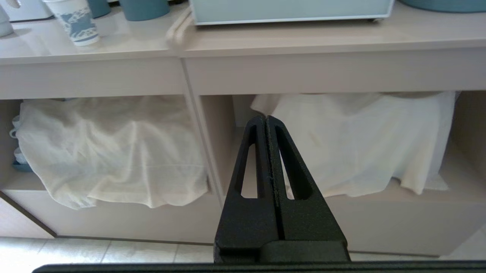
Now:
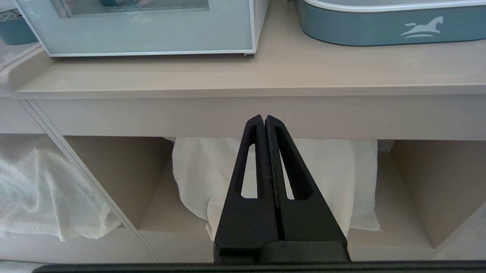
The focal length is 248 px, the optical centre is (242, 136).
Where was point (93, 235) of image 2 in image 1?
[180, 202]
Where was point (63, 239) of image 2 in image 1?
[152, 206]
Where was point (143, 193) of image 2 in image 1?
[225, 163]
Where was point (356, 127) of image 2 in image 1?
[473, 77]
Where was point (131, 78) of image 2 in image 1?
[283, 38]
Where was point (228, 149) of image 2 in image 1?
[324, 113]
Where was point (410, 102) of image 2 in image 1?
out of view
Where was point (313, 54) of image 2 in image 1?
[431, 19]
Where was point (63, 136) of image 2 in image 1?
[199, 96]
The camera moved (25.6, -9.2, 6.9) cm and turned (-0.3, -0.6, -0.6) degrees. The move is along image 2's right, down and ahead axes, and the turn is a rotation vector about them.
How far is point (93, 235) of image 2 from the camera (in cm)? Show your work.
Match in image 1: (180, 202)
Lens distortion: small
With the camera's turn undone = (180, 202) rotated by (0.3, 0.6, 0.6) degrees = (182, 200)
Parallax in x = 182 − 93 = 89 px
Pixels from centre = 182 − 242 = -60 px
Depth = (focal length × move right − pixels from centre × move ahead) ÷ parallax = (248 × 25.6 − (-60) × 6.9) ÷ 89 = (6348.8 − (-414)) ÷ 89 = 6762.8 ÷ 89 = 76.0 cm
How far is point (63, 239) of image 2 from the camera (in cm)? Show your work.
Match in image 1: (152, 206)
Lens distortion: small
With the camera's turn undone = (152, 206) rotated by (0.3, 0.6, 0.6) degrees = (154, 203)
Parallax in x = 154 − 63 = 91 px
Pixels from centre = 154 − 242 = -88 px
Depth = (focal length × move right − pixels from centre × move ahead) ÷ parallax = (248 × 25.6 − (-88) × 6.9) ÷ 91 = (6348.8 − (-607.2)) ÷ 91 = 6956 ÷ 91 = 76.4 cm
